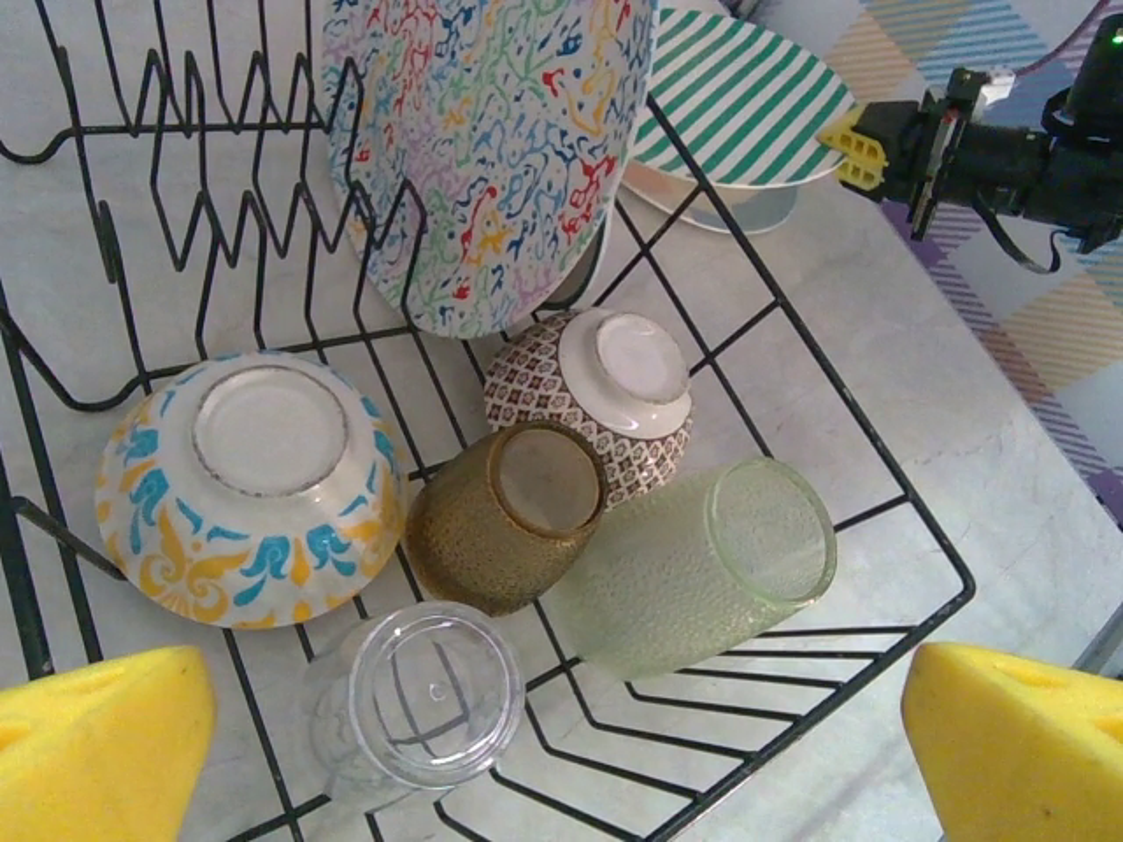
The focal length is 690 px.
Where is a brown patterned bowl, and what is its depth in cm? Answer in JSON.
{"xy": [607, 397], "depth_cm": 32.1}
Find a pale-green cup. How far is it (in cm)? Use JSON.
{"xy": [700, 562], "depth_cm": 24.1}
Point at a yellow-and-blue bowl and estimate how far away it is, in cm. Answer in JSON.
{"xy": [244, 483], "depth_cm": 23.7}
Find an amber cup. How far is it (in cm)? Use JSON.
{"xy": [500, 520], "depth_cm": 24.9}
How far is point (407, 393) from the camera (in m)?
0.359
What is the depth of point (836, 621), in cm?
42.0
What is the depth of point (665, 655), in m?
0.279
